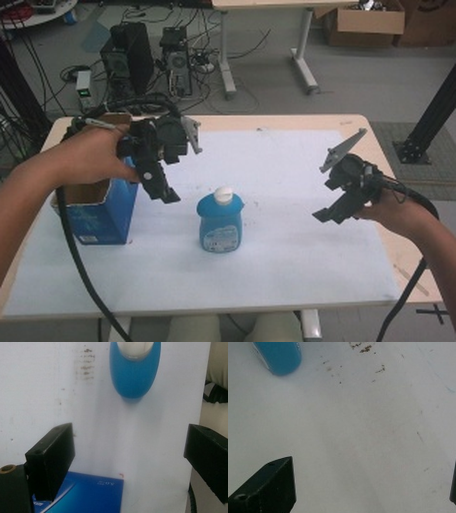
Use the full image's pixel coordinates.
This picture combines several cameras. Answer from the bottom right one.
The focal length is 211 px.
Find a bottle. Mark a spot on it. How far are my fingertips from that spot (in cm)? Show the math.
Where the fingertips would meet: at (370, 469), depth ≈ 11.2 cm
Bottle: at (277, 355), depth ≈ 21.8 cm
Forward = object depth - fingertip depth = 21.8 - 11.2 = 10.6 cm
Right of the fingertips ≈ -8.9 cm
Down from the fingertips ≈ -11.2 cm
Total distance = sqrt(forward^2 + right^2 + down^2) = sqrt(10.6^2 + (-8.9)^2 + (-11.2)^2) = 17.8 cm
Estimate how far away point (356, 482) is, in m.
0.244
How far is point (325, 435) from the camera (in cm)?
25.0
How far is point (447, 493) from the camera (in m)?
0.247
